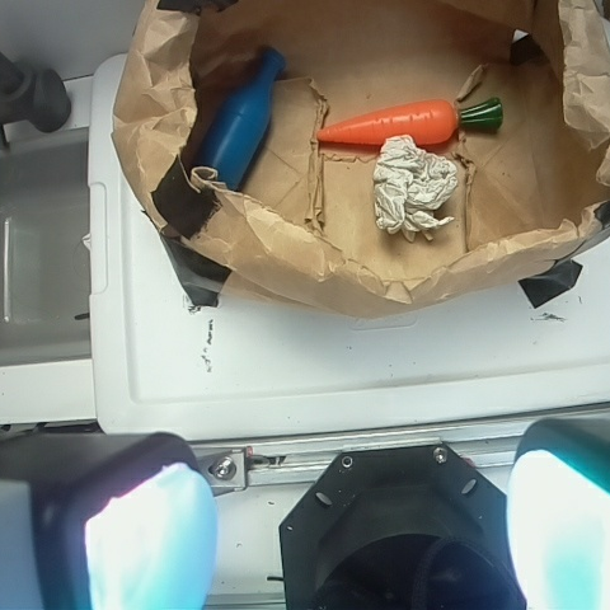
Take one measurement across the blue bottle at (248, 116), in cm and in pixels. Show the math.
Real span ~ 3.4 cm
Edges: (222, 104), (269, 127)
Span in pixels = sqrt((269 - 222)**2 + (127 - 104)**2) = 52 px
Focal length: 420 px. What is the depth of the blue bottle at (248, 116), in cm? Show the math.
Depth = focal length * real span / span in pixels = 420 * 3.4 / 52 = 27.5 cm
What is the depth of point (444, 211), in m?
0.292
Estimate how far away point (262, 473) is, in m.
0.282
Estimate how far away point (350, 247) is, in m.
0.293
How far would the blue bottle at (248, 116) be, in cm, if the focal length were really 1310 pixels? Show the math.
Depth = focal length * real span / span in pixels = 1310 * 3.4 / 52 = 85.7 cm
